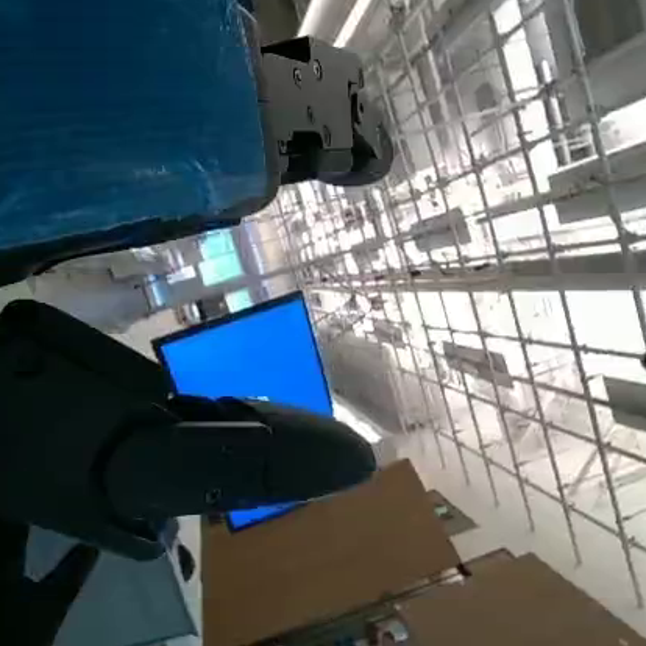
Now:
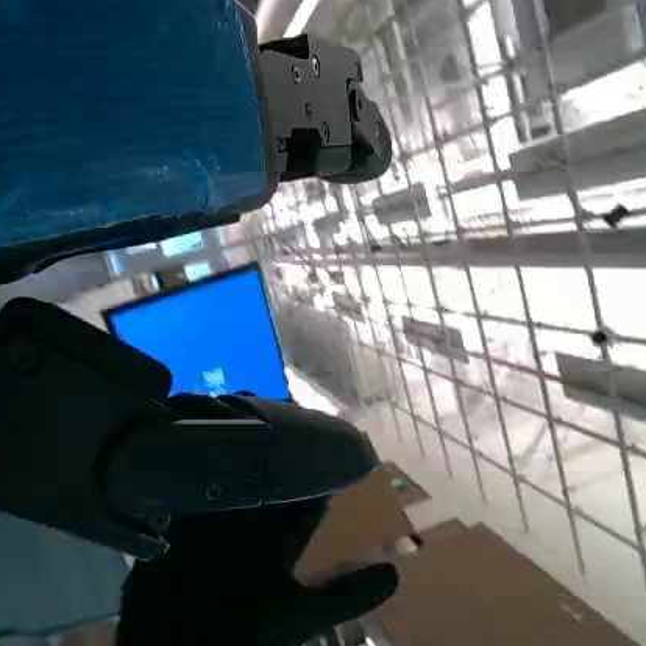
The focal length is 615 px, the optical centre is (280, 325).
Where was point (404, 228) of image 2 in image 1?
[444, 253]
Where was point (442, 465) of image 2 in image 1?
[488, 493]
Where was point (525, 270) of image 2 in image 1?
[569, 294]
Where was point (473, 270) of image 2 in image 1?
[515, 294]
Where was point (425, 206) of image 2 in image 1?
[464, 231]
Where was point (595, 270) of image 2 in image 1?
[642, 292]
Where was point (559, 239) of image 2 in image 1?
[603, 261]
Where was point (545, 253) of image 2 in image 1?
[589, 275]
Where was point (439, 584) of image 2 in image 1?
[488, 616]
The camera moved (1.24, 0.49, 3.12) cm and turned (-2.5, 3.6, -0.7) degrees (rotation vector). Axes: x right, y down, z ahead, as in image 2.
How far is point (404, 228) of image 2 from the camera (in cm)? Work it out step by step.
In image 1: (444, 253)
Lens distortion: small
Corrected for the turn = (444, 253) rotated by (2.5, -3.6, 0.7) degrees = (405, 229)
Parallax in x = 405 - 404 = 1 px, too small to triangulate
Depth ≈ 499.8 cm
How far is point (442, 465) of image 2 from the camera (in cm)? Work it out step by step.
In image 1: (488, 493)
Lens distortion: small
Corrected for the turn = (488, 493) rotated by (2.5, -3.6, 0.7) degrees = (442, 464)
Parallax in y = 464 - 465 = -1 px, too small to triangulate
Depth ≈ 535.1 cm
